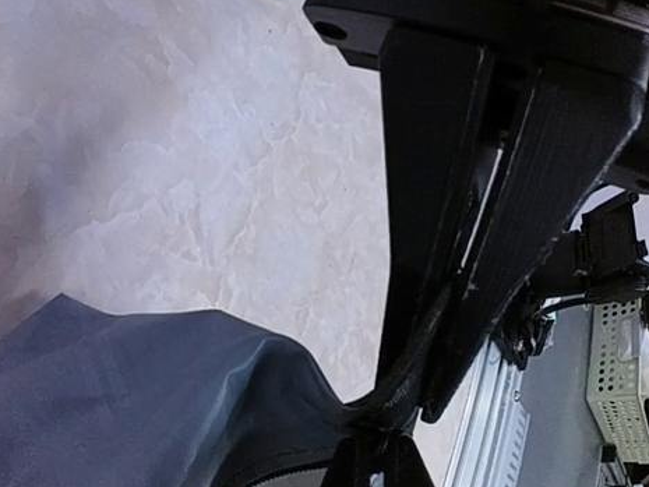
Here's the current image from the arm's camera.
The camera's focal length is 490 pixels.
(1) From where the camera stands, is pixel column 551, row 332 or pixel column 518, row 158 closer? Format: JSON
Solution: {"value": "pixel column 518, row 158"}
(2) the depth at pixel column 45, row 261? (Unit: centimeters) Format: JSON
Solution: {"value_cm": 14.8}
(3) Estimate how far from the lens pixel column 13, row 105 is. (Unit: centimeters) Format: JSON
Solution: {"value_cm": 14.2}
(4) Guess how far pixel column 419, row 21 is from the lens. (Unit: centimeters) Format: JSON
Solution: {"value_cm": 8.5}
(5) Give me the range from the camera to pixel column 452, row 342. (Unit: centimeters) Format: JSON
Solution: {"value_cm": 9.4}
